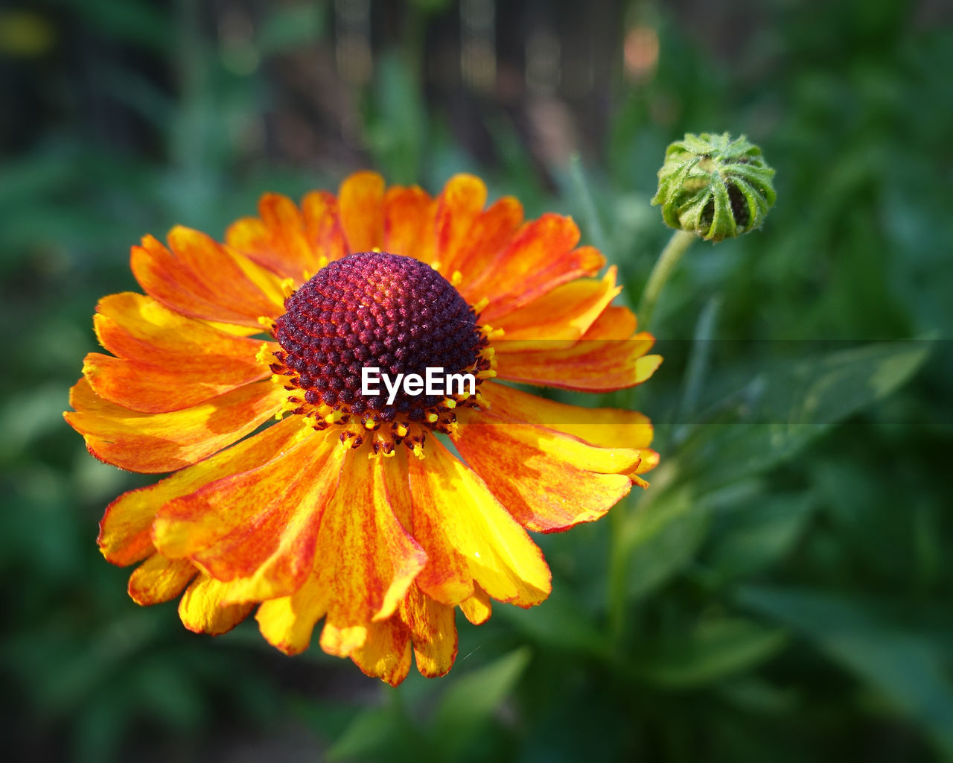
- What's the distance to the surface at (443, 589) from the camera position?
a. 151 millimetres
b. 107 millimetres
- b.
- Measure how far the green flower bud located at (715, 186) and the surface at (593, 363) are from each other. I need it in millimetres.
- 22 millimetres
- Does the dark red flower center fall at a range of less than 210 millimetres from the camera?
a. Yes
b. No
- a.
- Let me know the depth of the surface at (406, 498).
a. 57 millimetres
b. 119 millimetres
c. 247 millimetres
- b.
